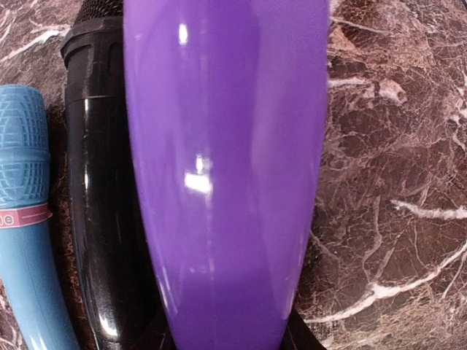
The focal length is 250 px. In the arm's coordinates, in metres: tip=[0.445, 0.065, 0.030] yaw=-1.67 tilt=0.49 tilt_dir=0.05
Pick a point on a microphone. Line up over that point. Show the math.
Microphone: at (28, 273)
Where the gripper would land: (227, 302)
Error right in the picture ≈ -0.093 m
Error up in the picture ≈ 0.006 m
Picture right, in the arm's axes = (cos(yaw), sin(yaw)) = (cos(-1.67), sin(-1.67)) = (-0.099, -0.995)
Picture up, in the arm's axes = (-sin(yaw), cos(yaw)) = (0.995, -0.099)
Move = error right * picture right + error up * picture up = -0.093 * (-0.099, -0.995) + 0.006 * (0.995, -0.099) = (0.015, 0.092) m
New position = tip + move = (0.445, 0.065) + (0.015, 0.092) = (0.460, 0.157) m
Distance to move = sqrt(0.015^2 + 0.092^2) = 0.093 m
Lined up before moving (within 0.02 m)? 0.093 >= 0.02, so no
